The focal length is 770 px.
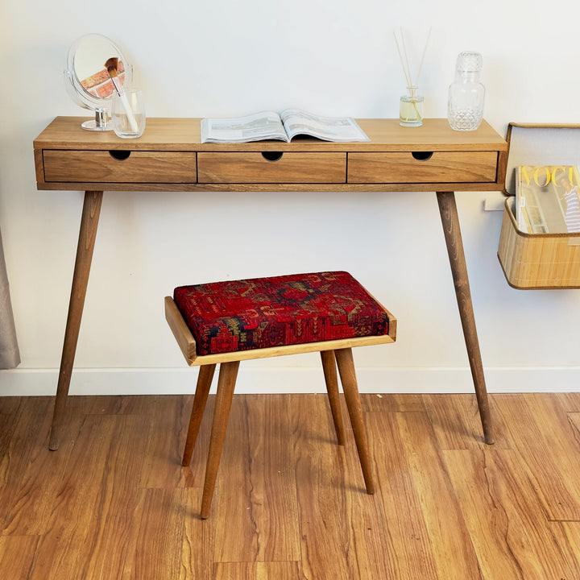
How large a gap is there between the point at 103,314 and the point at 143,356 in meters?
0.19

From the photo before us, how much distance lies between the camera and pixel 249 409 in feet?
8.00

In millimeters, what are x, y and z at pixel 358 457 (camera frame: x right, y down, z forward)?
(191, 467, 2152)

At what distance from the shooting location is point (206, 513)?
193 cm

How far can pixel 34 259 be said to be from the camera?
7.75ft

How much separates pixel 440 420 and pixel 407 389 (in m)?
0.19

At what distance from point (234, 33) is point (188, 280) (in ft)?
2.44

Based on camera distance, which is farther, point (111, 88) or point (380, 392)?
point (380, 392)

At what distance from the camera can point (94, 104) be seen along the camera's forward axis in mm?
2078

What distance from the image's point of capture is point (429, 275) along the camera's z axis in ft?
7.97

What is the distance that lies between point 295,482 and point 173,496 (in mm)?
325

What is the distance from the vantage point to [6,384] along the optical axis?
2488mm

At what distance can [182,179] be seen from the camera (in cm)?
197

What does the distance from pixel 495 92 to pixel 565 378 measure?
97cm

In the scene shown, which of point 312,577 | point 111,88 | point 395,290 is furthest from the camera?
point 395,290

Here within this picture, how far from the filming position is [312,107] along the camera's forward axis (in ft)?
7.30

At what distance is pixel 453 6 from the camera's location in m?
2.14

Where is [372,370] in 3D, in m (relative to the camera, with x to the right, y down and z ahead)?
(0.27, 0.26, 2.53)

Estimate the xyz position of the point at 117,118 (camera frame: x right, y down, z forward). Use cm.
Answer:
(-44, -44, 196)

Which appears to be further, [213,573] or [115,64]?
[115,64]

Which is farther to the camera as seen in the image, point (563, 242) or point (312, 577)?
point (563, 242)

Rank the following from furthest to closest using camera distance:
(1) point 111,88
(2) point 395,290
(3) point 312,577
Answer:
(2) point 395,290 → (1) point 111,88 → (3) point 312,577

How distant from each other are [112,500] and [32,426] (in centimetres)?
48
